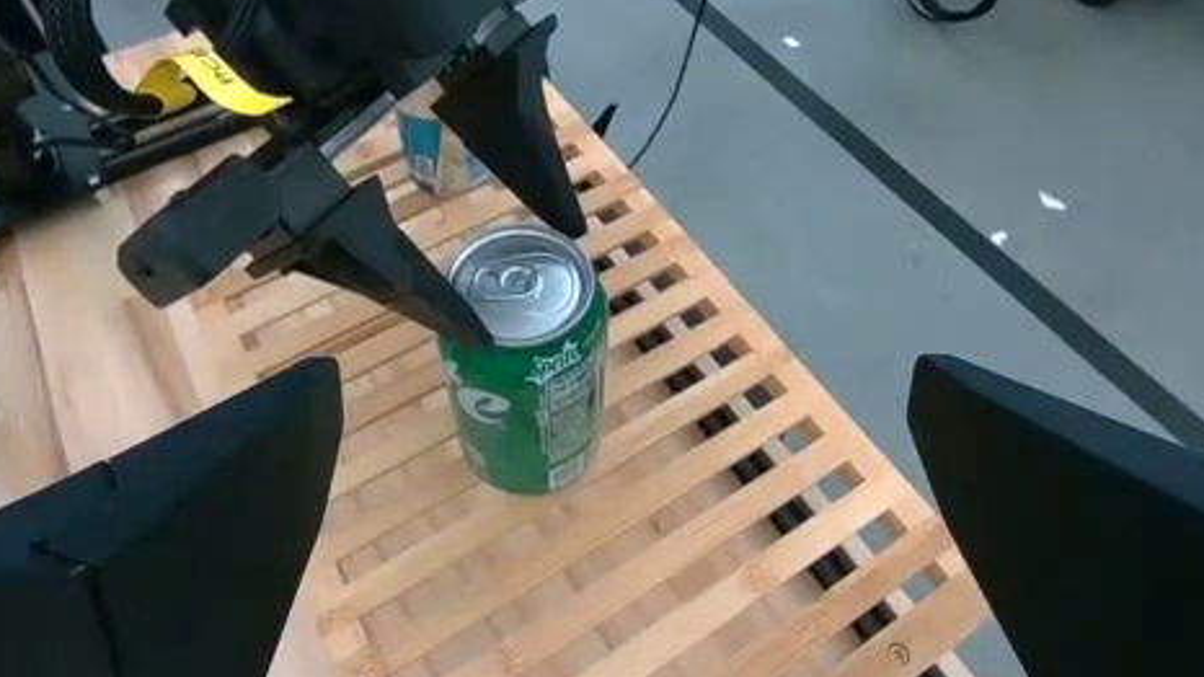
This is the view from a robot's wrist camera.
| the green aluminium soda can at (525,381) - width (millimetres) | 59 |
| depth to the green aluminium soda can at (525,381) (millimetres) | 302 |
